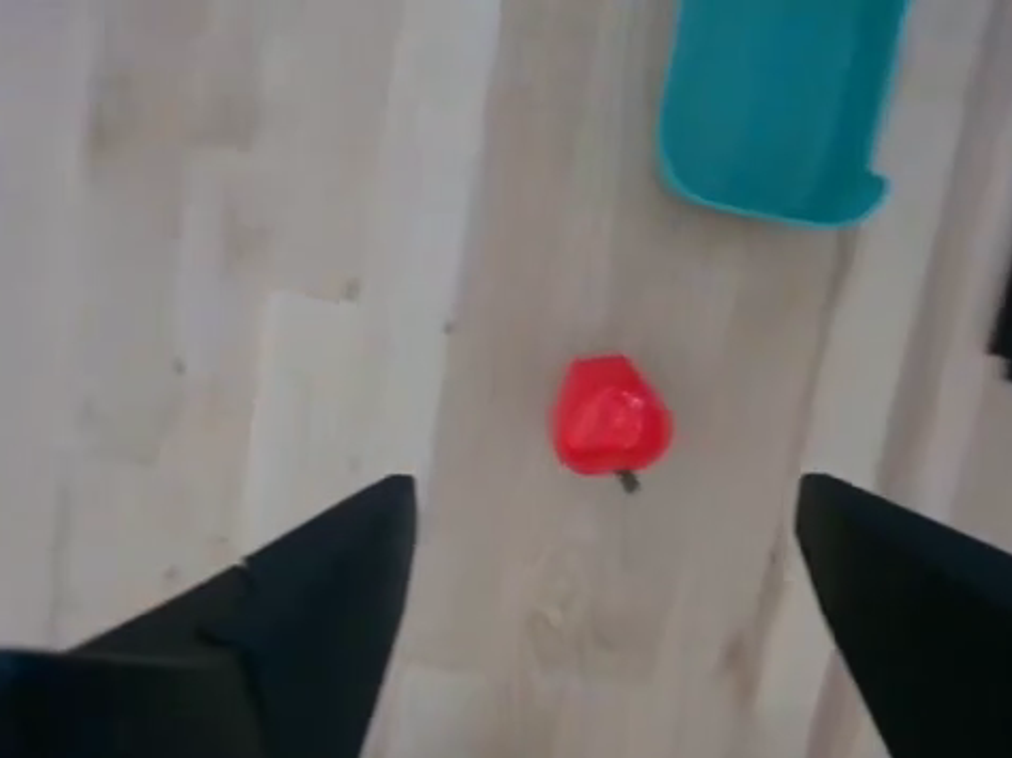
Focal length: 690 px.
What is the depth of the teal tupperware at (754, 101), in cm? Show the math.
Actual size ≈ 10.0 cm
Edges: (664, 92), (880, 115)
Apparent size = √((880 − 664)² + (115 − 92)²) = 217 px
Distance from the camera = focal length × actual size ÷ apparent size = 690 × 10.0 ÷ 217 = 31.8 cm
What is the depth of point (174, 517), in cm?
35.1
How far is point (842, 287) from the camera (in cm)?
35.0
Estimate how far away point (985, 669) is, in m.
0.07
